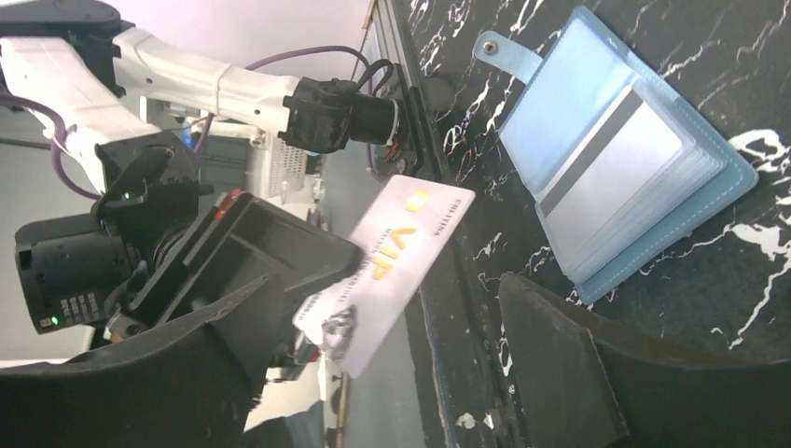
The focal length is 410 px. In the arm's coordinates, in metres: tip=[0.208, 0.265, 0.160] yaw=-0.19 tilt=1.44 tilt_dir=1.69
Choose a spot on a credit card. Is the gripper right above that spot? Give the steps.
Credit card: pixel (347, 316)
Going straight down, the gripper lands at: (422, 280)
Offset right in the image ≈ -0.027 m
Offset up in the image ≈ -0.011 m
Image right, in the arm's axes = (cos(yaw), sin(yaw)) = (cos(-0.19), sin(-0.19)) = (0.982, -0.189)
Image up, in the arm's axes = (-sin(yaw), cos(yaw)) = (0.189, 0.982)
Move = offset right · image right + offset up · image up = -0.027 · (0.982, -0.189) + (-0.011) · (0.189, 0.982) = (-0.029, -0.006) m
Target = tip + move = (0.208, 0.265) + (-0.029, -0.006) = (0.179, 0.259) m
Length of the move = √((-0.029)² + (-0.006)²) = 0.030 m
Lined up (within 0.02 m)? 0.030 ≥ 0.02, so no
